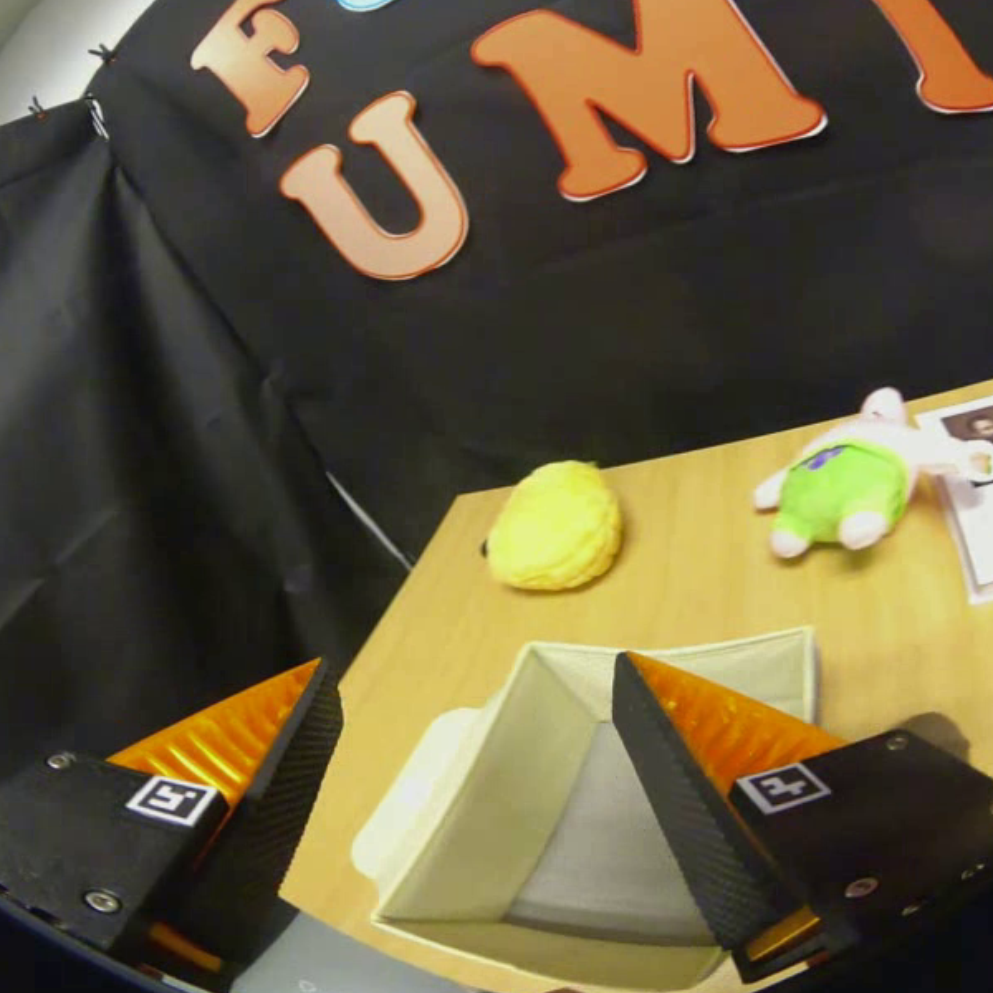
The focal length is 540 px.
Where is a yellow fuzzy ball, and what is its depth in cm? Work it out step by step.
Location: (555, 527)
Opposite edges: (490, 527), (623, 527)
Apparent size = 623 - 490 = 133 px
Real size ≈ 14.5 cm
Distance from the camera = focal length * real size / apparent size = 540 * 14.5 / 133 = 58.9 cm
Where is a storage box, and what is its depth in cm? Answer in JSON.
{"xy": [542, 816], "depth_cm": 29.9}
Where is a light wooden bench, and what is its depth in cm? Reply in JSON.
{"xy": [889, 634], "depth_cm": 31.5}
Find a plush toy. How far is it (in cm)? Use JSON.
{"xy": [856, 477], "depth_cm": 36.1}
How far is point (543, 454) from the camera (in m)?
0.882
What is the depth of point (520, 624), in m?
0.573
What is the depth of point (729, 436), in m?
0.722
